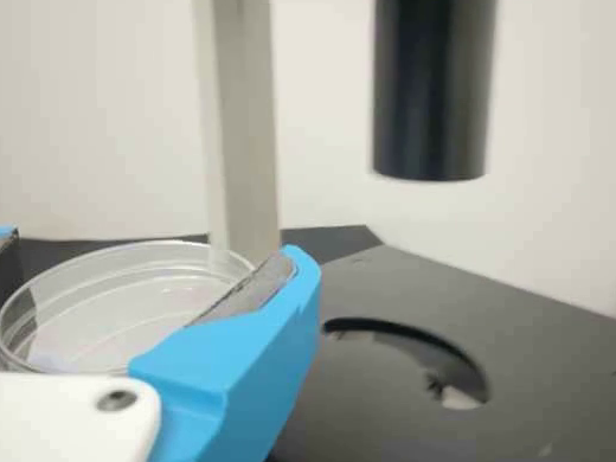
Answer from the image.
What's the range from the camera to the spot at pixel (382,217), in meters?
1.021 meters
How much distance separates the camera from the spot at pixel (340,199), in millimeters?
1001 millimeters
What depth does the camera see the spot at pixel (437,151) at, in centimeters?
18.3 centimeters
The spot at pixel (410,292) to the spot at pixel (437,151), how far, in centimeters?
11.7 centimeters
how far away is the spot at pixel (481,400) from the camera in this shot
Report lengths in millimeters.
202 millimeters
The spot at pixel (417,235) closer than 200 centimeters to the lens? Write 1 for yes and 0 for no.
1
